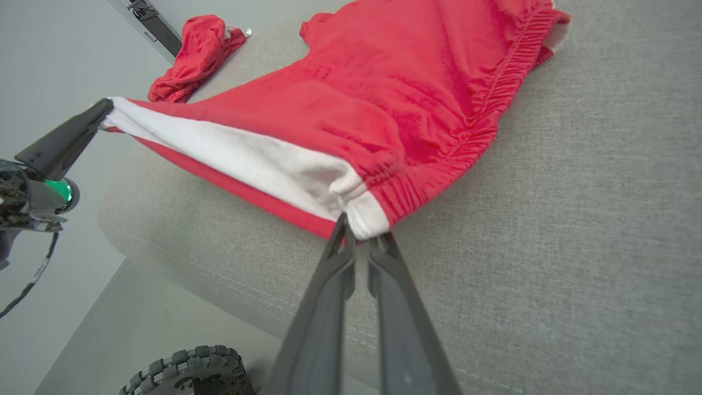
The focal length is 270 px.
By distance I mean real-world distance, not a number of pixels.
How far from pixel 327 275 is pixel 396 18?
242 millimetres

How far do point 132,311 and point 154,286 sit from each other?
0.10 metres

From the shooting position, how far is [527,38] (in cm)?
16.4

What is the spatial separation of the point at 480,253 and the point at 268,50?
0.44 metres

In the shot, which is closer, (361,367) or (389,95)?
(361,367)

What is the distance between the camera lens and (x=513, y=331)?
0.13m

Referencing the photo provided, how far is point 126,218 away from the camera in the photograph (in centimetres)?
37.7

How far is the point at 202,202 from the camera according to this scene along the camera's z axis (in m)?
0.29

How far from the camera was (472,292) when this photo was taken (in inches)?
5.50

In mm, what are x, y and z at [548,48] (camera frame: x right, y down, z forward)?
(131, -99, 175)

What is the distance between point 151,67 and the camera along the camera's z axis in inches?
34.06

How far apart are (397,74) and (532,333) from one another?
0.17m

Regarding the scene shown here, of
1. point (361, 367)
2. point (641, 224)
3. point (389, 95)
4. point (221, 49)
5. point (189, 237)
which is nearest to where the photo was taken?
point (641, 224)

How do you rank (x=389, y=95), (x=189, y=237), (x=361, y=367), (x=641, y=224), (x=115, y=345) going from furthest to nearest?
(x=115, y=345) > (x=189, y=237) > (x=389, y=95) > (x=361, y=367) > (x=641, y=224)

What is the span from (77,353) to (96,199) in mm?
550

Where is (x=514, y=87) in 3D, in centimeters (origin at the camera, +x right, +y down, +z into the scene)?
(10.0, -6.6, 16.2)

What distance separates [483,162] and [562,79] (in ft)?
0.25

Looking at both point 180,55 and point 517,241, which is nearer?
point 517,241

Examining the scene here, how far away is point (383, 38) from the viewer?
0.739 ft

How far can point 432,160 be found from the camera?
0.16m

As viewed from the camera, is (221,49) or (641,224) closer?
(641,224)

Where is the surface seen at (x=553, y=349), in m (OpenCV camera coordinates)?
(0.090, 0.068, 0.117)

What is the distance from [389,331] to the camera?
2.44 inches
